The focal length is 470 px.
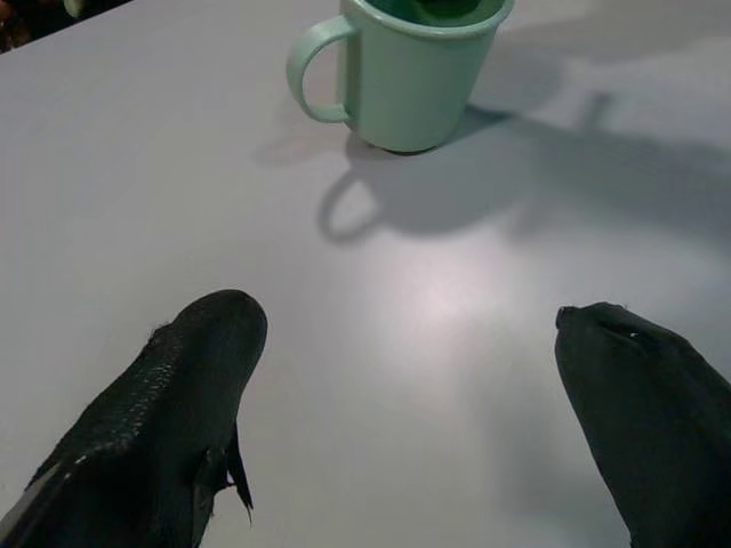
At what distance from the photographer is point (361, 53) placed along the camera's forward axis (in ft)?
0.756

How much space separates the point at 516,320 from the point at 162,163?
0.230 meters

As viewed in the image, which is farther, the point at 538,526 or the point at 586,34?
the point at 586,34

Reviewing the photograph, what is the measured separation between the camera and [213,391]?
0.074m

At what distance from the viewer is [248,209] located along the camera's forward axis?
10.77 inches

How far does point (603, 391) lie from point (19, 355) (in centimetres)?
27.4

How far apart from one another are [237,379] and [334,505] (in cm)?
15.1

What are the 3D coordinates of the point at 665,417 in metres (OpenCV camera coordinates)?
(0.043, 0.021, 0.067)

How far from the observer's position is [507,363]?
233 mm

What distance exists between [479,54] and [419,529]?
22.8 centimetres

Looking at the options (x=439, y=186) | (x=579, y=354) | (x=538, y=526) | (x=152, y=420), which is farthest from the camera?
(x=439, y=186)

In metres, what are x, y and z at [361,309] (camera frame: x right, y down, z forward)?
(-0.005, 0.020, 0.250)

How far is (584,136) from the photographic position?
0.292m

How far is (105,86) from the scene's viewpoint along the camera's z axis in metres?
0.320

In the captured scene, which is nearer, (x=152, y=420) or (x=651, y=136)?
(x=152, y=420)

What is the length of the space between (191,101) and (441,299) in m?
0.213

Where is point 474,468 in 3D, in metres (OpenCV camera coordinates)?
(0.048, 0.090, 0.214)

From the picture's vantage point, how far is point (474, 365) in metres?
0.234

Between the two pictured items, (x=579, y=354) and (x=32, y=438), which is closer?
(x=579, y=354)

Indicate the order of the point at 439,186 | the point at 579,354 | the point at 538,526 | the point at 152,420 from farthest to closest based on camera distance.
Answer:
the point at 439,186, the point at 538,526, the point at 579,354, the point at 152,420

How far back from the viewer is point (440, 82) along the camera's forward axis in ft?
0.783

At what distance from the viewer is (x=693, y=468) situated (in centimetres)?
6.2

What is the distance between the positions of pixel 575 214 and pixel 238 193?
0.652ft
